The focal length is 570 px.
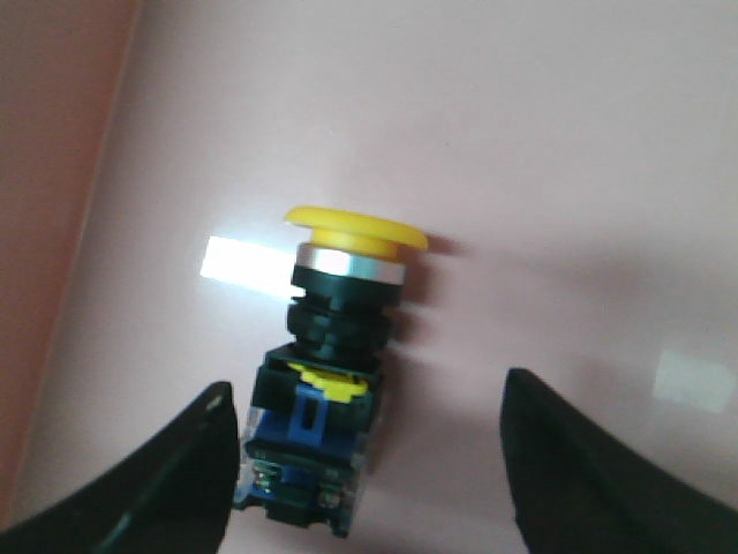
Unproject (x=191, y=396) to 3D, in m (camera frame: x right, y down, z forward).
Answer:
(-0.053, 0.040, 0.173)

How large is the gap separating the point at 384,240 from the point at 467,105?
2.26 inches

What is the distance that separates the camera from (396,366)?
0.551ft

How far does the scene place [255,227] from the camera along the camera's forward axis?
0.175m

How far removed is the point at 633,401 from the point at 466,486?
0.174ft

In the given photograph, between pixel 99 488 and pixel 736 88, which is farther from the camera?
pixel 736 88

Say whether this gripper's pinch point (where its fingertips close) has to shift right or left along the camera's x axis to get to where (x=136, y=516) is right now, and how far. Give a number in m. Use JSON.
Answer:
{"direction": "left", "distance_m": 0.031}

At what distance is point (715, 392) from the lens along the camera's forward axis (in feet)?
0.525

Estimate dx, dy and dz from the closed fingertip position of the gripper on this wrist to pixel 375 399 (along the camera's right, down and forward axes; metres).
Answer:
(-0.001, 0.001, 0.022)

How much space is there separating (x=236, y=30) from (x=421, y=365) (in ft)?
0.387

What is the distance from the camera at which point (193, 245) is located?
0.176 m

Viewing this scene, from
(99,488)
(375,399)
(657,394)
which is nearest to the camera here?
(99,488)

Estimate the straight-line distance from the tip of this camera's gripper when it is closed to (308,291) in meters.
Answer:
0.041

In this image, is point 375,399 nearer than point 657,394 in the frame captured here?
Yes

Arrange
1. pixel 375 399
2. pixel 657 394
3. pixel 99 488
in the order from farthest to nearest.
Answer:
pixel 657 394, pixel 375 399, pixel 99 488

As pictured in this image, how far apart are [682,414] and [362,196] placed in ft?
0.360

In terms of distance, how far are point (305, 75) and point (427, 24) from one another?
0.132ft

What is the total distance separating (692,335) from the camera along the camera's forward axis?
0.161m

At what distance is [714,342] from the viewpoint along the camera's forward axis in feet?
0.528

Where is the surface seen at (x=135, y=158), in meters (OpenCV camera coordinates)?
(-0.072, -0.033, 0.179)

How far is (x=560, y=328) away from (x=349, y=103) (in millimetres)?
92

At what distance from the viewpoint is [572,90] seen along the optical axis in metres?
0.169

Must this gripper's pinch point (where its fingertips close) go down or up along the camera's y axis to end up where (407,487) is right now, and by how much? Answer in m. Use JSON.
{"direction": "down", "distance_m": 0.033}

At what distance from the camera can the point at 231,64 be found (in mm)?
178

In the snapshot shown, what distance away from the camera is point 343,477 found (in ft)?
0.436

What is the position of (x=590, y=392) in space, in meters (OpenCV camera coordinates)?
(0.064, 0.037, 0.162)

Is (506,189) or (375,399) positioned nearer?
(375,399)
